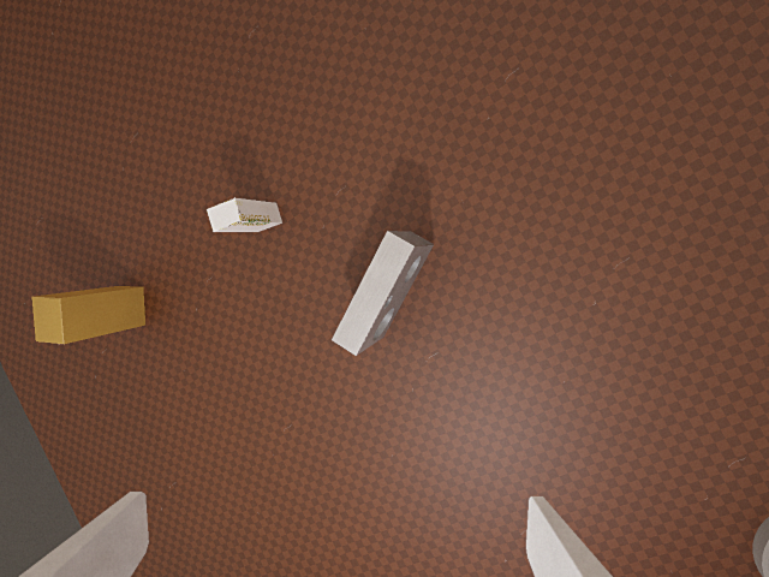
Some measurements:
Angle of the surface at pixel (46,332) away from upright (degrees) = 90
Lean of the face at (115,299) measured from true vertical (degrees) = 0
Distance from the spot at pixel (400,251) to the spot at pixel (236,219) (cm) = 16
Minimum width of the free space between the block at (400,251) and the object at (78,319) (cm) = 28
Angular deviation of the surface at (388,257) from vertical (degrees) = 90
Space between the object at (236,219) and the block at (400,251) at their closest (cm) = 13
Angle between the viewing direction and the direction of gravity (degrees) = 19
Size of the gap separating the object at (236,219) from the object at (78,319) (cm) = 17
